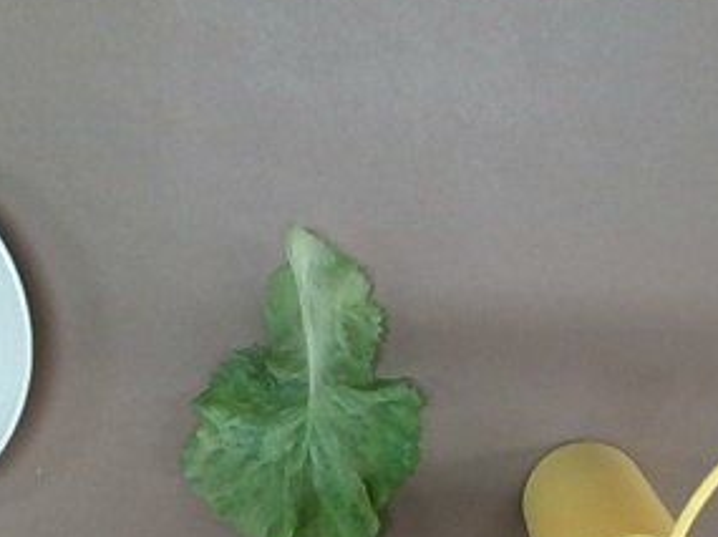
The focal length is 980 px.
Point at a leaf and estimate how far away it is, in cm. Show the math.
Location: (303, 444)
Edge pixels: (247, 536), (377, 305)
Size in the image = sqrt((377 - 247)^2 + (536 - 305)^2) = 265 px
Real size ≈ 14.1 cm
Distance = focal length * real size / size in the image = 980 * 14.1 / 265 = 52.1 cm
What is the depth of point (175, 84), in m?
0.47
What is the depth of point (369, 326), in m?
0.49
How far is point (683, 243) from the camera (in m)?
0.48
